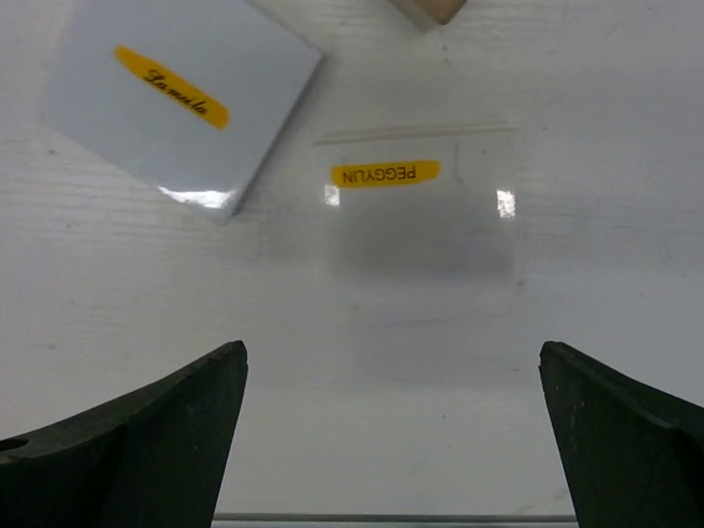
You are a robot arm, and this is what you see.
> Robot self-check: advance 11 centimeters in gripper direction; still short of the yellow label? Reply YES or NO.
NO.
> So if I just push forward from here, do I pass within 3.7 centimeters of the yellow label? Reply YES or NO.
NO.
> Need depth of the metal rail from the camera. Reply in plain English.
The metal rail sits about 27.9 centimeters away.
